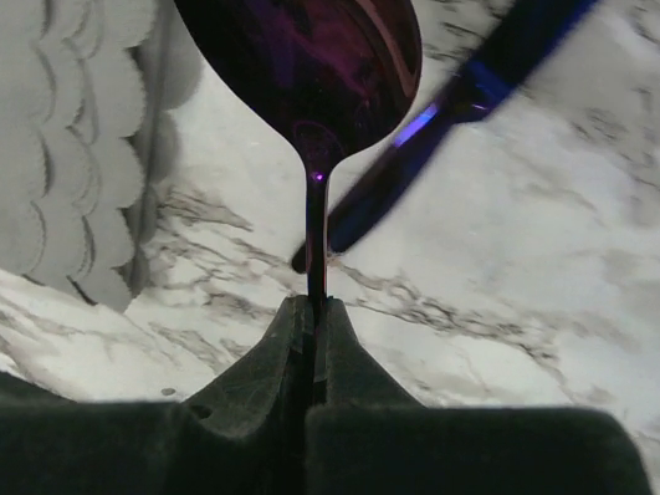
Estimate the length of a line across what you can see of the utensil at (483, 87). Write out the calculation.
Physical size ≈ 1.7 cm
Endpoints: (460, 67), (500, 102)
Size in the image = √((500 - 460)² + (102 - 67)²) = 53 px
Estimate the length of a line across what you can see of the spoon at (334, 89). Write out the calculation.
Physical size ≈ 3.6 cm
Endpoints: (264, 120), (422, 51)
Size in the image = √((422 - 264)² + (120 - 51)²) = 172 px
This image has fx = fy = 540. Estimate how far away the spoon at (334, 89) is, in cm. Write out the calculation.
Distance from the camera = focal length × physical size / size in the image = 540 × 3.6 / 172 = 11.3 cm
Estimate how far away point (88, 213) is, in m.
0.233
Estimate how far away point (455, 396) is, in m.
0.264
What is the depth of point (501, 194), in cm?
19.3
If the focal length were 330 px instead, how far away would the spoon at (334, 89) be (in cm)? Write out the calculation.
Distance from the camera = focal length × physical size / size in the image = 330 × 3.6 / 172 = 6.9 cm
